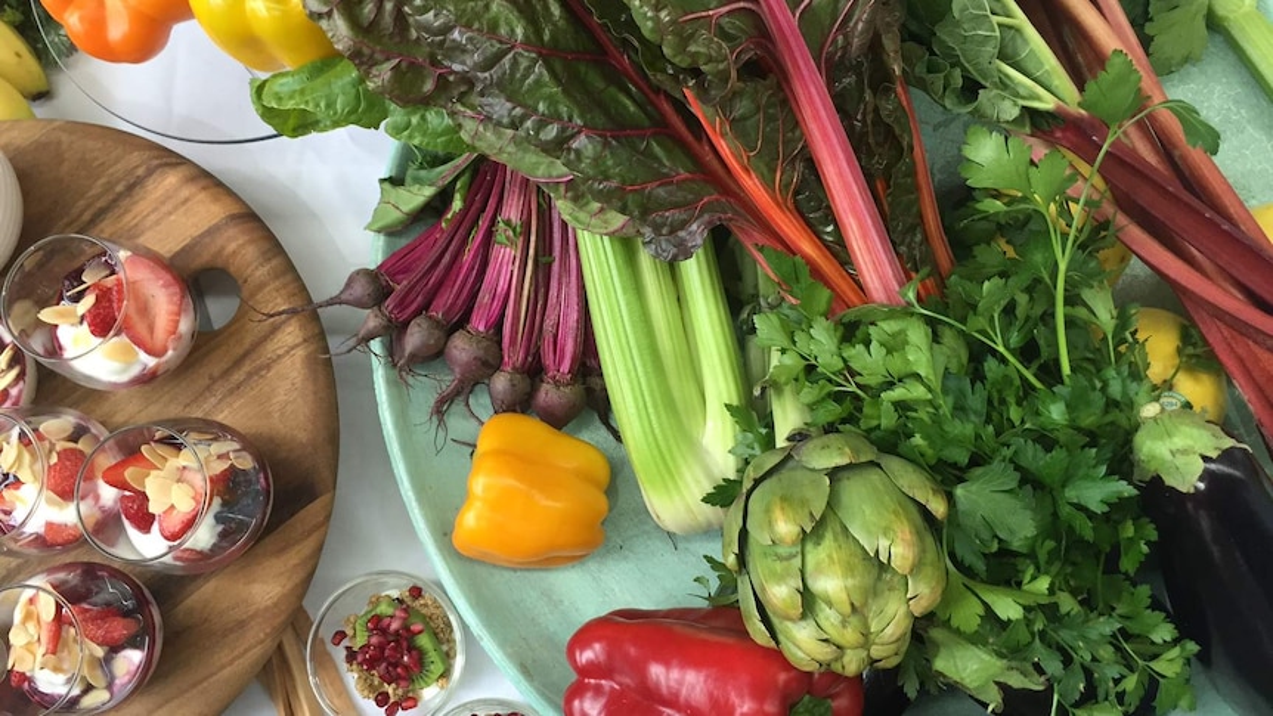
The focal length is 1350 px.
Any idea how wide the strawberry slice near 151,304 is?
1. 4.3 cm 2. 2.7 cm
2

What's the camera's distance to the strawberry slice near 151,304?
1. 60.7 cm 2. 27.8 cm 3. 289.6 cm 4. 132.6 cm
1

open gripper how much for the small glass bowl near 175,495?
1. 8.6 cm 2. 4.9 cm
1

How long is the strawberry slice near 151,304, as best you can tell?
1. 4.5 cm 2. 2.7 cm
1

